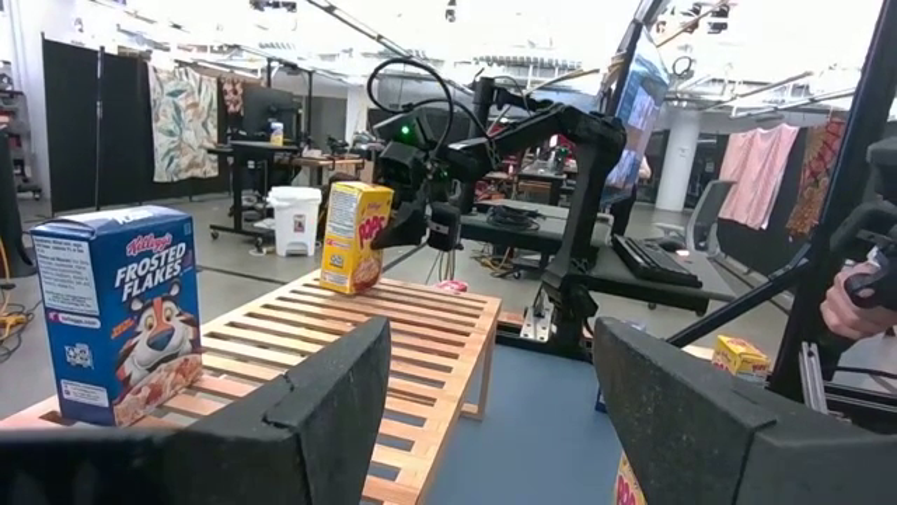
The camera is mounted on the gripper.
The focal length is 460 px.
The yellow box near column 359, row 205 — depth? The depth is 0.504 m.
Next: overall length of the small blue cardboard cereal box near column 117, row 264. Around 0.128 m long.
